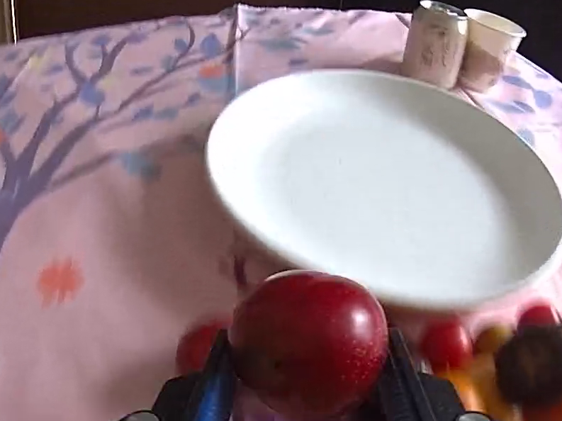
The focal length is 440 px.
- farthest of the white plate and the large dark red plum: white plate
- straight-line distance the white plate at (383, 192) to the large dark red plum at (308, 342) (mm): 223
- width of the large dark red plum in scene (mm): 39
